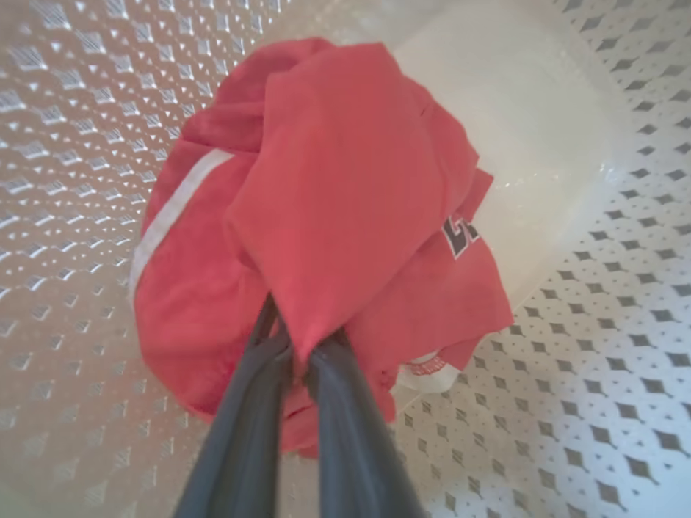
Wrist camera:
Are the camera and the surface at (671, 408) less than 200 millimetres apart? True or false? True.
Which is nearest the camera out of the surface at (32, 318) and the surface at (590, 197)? surface at (32, 318)
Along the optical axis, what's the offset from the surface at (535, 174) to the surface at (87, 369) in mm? -57
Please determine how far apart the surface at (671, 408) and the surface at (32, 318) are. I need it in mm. 232
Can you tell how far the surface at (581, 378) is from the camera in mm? 164
